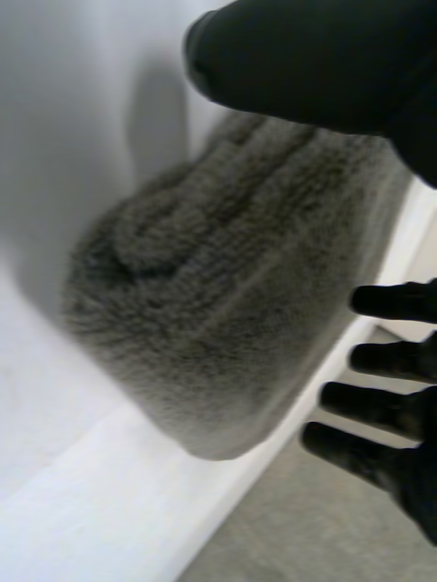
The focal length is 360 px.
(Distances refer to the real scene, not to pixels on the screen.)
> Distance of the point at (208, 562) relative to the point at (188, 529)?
8.1 in.
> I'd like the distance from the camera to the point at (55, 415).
5.9 in.
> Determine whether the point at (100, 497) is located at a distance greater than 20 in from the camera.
No.
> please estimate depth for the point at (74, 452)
6.9 in.
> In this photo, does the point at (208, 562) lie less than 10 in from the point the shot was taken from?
No.
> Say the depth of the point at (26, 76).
3.6 in.
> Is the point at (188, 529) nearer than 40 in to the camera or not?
Yes.
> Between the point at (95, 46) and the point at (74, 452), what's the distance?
6.7 in.
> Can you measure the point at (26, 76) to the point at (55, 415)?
4.9 in.
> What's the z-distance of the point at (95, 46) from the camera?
3.9 in.
